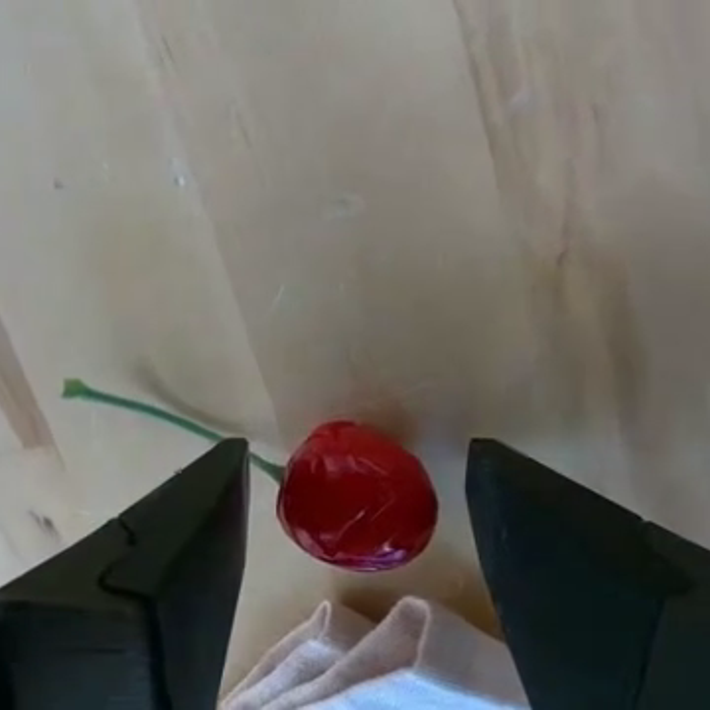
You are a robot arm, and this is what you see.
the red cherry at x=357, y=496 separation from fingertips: 6 mm
